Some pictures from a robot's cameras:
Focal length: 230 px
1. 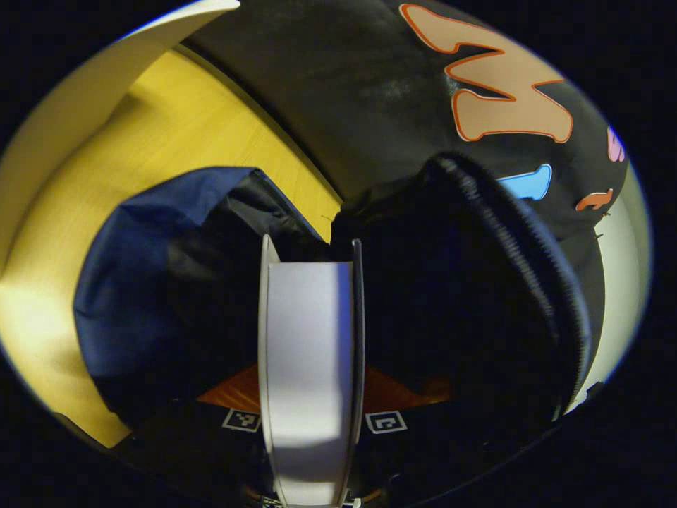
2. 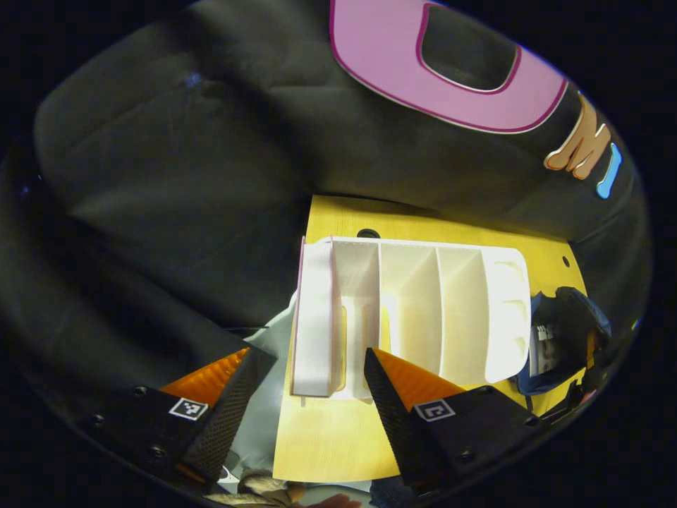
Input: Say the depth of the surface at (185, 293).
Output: 15.2 in
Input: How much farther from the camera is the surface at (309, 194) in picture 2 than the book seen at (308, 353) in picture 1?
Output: 18.7 in
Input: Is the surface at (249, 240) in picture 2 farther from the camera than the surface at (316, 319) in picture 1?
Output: yes
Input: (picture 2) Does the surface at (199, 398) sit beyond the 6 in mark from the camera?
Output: no
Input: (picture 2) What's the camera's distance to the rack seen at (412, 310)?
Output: 13.9 in
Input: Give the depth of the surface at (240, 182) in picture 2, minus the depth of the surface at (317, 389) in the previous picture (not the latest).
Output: 11.0 in
